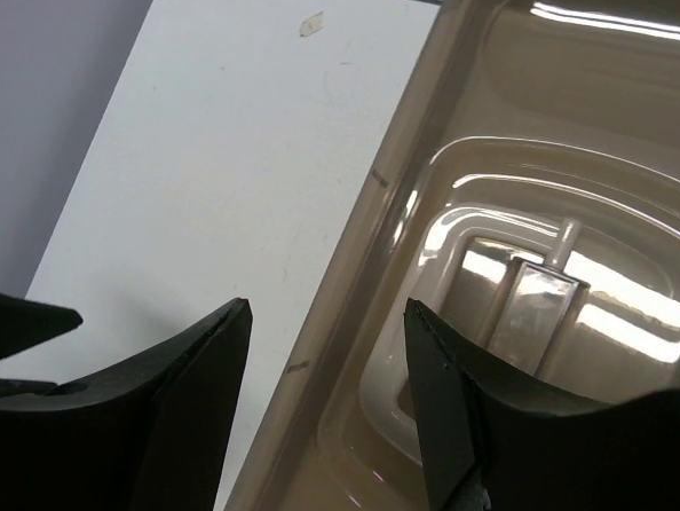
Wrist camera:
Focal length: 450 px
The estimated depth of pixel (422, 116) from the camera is 22.0 cm.
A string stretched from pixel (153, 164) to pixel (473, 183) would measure 48.2 cm.
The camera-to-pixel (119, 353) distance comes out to 55.3 cm.
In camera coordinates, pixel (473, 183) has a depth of 20.0 cm.
